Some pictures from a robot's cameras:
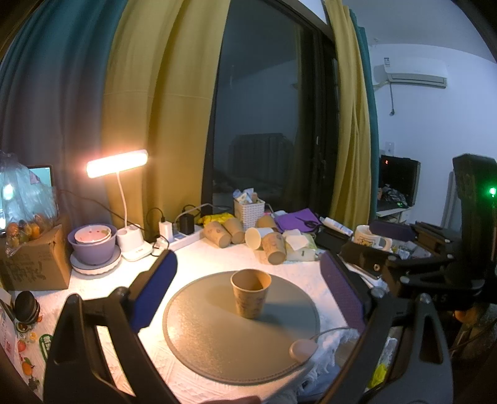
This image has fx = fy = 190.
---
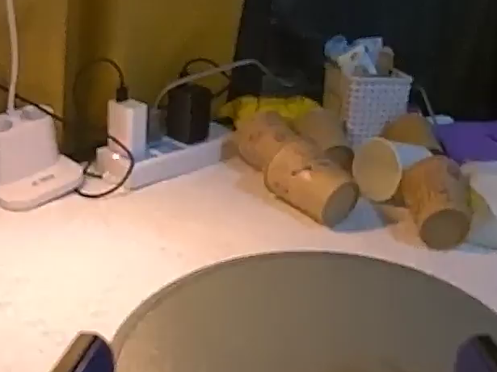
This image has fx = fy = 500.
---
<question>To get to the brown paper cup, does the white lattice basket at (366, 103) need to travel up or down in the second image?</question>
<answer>down</answer>
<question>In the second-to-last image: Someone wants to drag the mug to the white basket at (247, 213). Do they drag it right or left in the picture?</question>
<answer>left</answer>
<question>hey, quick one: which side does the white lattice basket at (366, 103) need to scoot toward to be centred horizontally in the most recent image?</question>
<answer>left</answer>
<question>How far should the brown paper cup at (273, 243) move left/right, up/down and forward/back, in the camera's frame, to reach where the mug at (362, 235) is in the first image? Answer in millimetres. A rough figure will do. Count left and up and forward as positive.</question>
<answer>-300, 7, -8</answer>
